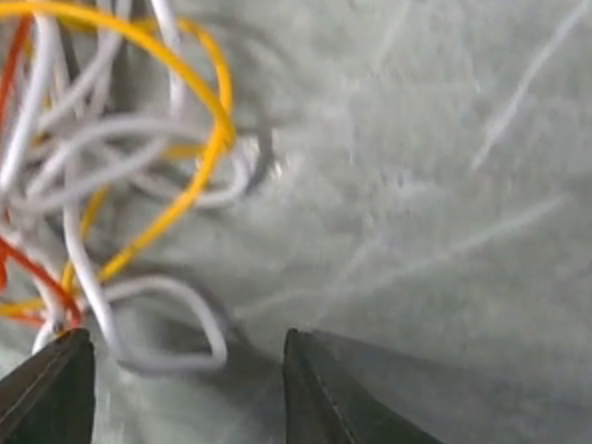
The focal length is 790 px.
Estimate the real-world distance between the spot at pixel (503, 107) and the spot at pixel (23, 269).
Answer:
Approximately 0.102 m
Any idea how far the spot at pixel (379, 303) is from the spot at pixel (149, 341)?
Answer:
Approximately 0.049 m
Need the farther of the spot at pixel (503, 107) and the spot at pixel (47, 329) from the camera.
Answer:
The spot at pixel (47, 329)
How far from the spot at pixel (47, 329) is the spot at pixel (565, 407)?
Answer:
Approximately 0.104 m
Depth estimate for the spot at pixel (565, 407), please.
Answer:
Approximately 0.139 m
